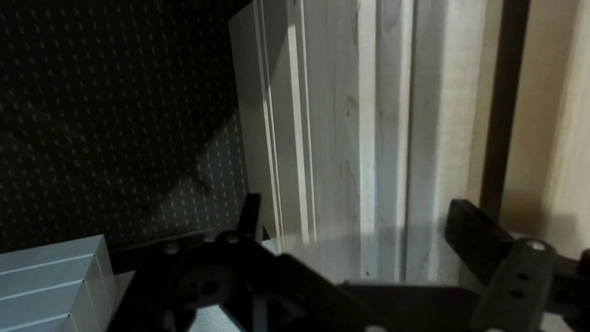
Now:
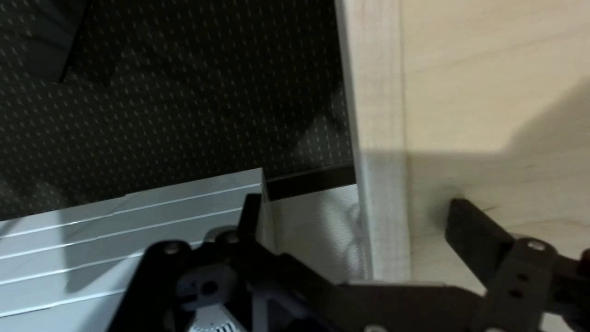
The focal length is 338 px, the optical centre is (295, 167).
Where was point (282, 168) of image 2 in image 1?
[141, 235]
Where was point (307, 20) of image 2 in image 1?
[170, 81]
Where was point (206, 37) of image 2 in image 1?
[51, 87]
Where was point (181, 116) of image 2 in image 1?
[12, 173]
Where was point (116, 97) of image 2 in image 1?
out of view
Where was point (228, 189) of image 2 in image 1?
[50, 261]
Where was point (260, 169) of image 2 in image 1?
[100, 237]
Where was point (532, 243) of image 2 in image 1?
on the gripper
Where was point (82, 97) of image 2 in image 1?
out of view
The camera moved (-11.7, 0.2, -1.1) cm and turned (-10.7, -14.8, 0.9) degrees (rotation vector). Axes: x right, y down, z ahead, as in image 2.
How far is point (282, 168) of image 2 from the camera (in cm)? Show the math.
Match in image 1: (141, 235)
Lens distortion: small
Corrected for the turn = (141, 235) rotated by (10.7, 14.8, -0.9) degrees = (240, 170)
Shift in x = 240 − 282 = -42 px
Pixels from centre = 240 − 295 = -55 px
Depth = (focal length × move right − pixels from centre × move ahead) / shift = (338 × (-11.7) − (-55) × (-1.1)) / (-42) = (-3954.6 − 60.5) / (-42) = -4015.1 / (-42) = 95.6 cm
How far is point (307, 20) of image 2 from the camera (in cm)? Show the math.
Match in image 1: (170, 81)
Lens distortion: small
Corrected for the turn = (170, 81) rotated by (10.7, 14.8, -0.9) degrees = (256, 18)
Shift in x = 256 − 307 = -51 px
Pixels from centre = 256 − 295 = -39 px
Depth = (focal length × move right − pixels from centre × move ahead) / shift = (338 × (-11.7) − (-39) × (-1.1)) / (-51) = (-3954.6 − 42.9) / (-51) = -3997.5 / (-51) = 78.4 cm
